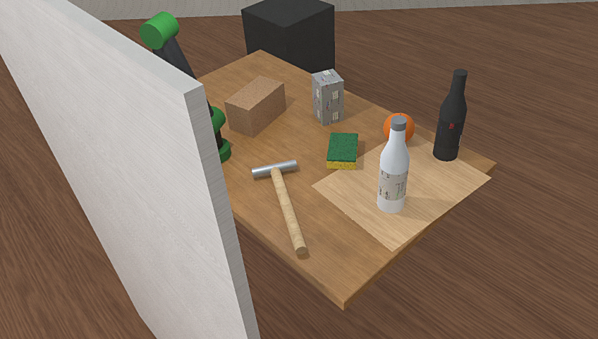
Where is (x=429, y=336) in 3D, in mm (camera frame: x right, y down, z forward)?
(490, 625, 1730)

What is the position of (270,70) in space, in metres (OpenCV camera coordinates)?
(-0.095, -0.329, 1.533)

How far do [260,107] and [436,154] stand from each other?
47.0cm

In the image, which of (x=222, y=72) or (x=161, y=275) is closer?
(x=161, y=275)

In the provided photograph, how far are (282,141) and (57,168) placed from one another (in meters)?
1.91

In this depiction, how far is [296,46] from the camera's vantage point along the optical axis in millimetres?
2621

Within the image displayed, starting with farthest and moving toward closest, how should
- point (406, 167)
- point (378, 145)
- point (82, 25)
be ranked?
1. point (378, 145)
2. point (406, 167)
3. point (82, 25)

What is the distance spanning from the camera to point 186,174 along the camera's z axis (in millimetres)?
488

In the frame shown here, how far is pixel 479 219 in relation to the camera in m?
2.14

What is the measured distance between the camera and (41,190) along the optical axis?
8.147ft

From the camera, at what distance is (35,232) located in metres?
2.25

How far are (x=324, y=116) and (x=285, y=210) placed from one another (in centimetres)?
35.4

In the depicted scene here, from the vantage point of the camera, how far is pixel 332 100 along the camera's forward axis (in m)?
1.24

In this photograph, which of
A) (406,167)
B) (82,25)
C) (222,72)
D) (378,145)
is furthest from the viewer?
(222,72)

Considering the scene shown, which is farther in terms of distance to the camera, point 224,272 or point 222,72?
point 222,72

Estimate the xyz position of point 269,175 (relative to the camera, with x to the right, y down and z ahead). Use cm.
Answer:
(-7.3, 1.5, 113.0)

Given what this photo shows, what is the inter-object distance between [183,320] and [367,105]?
29.95 inches

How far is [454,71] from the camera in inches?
39.83

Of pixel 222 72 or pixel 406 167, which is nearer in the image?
pixel 406 167

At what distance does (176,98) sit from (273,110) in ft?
2.95

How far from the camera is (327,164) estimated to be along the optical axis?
3.726ft

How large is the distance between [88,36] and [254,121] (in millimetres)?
741

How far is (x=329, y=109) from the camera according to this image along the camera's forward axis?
1252 mm
